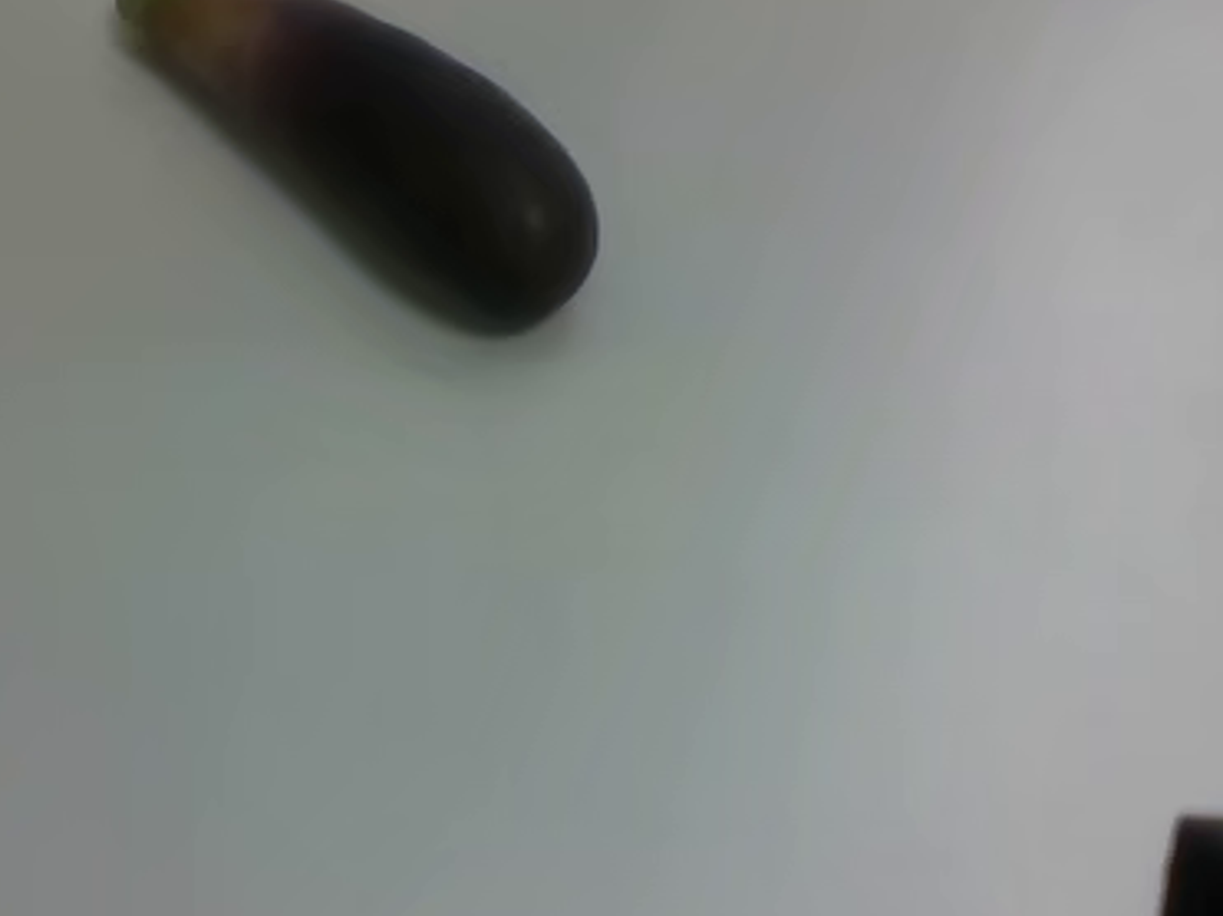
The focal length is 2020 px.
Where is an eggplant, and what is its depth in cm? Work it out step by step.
Position in the image: (364, 140)
Edges: (293, 203), (430, 42)
Size in the image = √((430 - 293)² + (203 - 42)²) = 211 px
Real size ≈ 5.1 cm
Distance from the camera = focal length · real size / size in the image = 2020 · 5.1 / 211 = 48.8 cm
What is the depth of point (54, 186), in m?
0.482
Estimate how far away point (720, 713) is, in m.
0.408
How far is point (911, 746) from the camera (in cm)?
40.3
